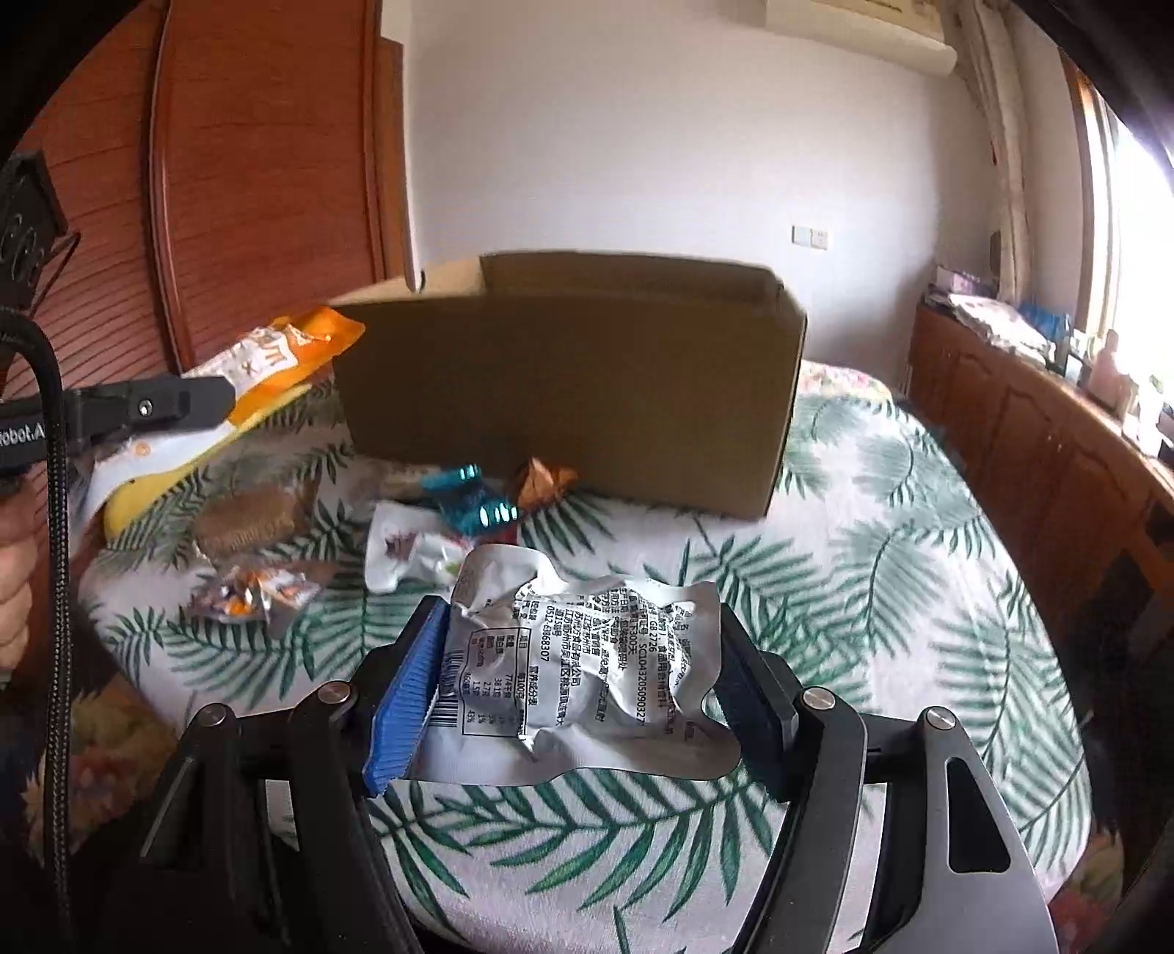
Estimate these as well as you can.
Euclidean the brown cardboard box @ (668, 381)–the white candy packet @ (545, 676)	16.8 cm
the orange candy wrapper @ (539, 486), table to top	3.0 cm
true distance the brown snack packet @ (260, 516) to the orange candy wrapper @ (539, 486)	17.8 cm
